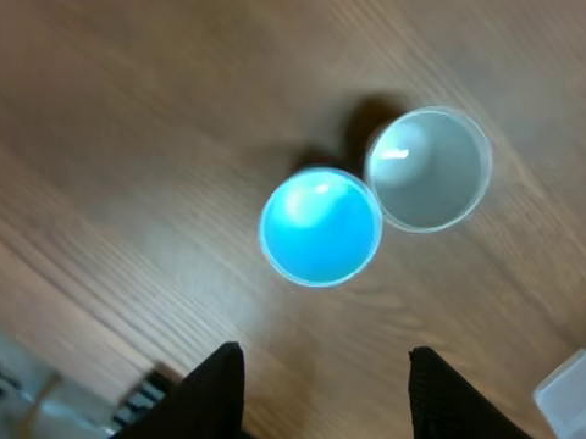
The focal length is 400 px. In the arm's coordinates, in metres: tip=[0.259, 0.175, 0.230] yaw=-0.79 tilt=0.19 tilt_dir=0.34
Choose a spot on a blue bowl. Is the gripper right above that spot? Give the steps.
Blue bowl: at (321, 217)
Spot straight below the gripper: (307, 199)
Offset right in the image ~ 0.010 m
Offset up in the image ~ -0.014 m
Image right, in the arm's axes = (cos(yaw), sin(yaw)) = (cos(-0.79), sin(-0.79)) = (0.704, -0.710)
Image up, in the arm's axes = (-sin(yaw), cos(yaw)) = (0.710, 0.704)
Move = offset right * image right + offset up * image up = 0.010 * (0.704, -0.710) + (-0.014) * (0.710, 0.704) = (-0.003, -0.017) m
New position = tip + move = (0.259, 0.175) + (-0.003, -0.017) = (0.256, 0.158) m
Length of the move = sqrt((-0.003)**2 + (-0.017)**2) = 0.017 m
Lined up (within 0.02 m)? 0.017 < 0.02, so yes
